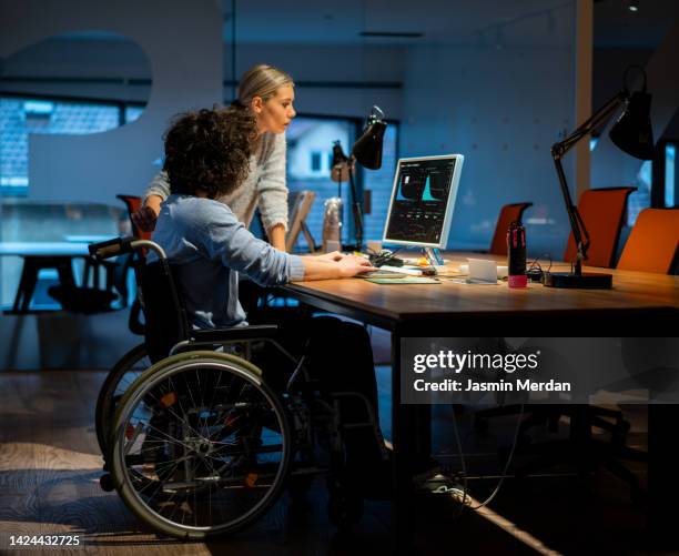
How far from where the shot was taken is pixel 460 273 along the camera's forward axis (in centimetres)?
360

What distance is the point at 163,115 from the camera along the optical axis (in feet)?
20.2

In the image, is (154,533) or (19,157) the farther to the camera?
(19,157)

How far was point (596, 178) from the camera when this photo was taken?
319 inches

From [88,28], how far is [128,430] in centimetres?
395

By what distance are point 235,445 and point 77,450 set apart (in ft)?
5.24

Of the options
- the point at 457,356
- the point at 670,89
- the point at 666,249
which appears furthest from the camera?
the point at 670,89

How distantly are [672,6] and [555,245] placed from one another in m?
2.08

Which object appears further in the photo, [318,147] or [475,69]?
[475,69]

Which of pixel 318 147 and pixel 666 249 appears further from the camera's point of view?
pixel 318 147

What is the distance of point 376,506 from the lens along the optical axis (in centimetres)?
334

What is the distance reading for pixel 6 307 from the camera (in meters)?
6.09

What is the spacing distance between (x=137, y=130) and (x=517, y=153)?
3.42 m

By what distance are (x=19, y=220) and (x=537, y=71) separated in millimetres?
4193

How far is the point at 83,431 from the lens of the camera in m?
4.55

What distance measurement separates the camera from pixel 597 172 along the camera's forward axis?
319 inches

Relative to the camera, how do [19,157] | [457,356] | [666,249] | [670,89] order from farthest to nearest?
[670,89], [19,157], [666,249], [457,356]

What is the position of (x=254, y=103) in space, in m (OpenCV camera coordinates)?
(-0.35, -0.71, 3.93)

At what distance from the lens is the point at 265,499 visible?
2.82 metres

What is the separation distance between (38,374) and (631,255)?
12.6 feet

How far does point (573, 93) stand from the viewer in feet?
23.6

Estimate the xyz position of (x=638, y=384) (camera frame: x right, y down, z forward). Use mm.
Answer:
(1028, 366, 3318)

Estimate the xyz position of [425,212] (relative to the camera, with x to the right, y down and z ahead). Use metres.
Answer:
(0.34, -0.26, 3.76)
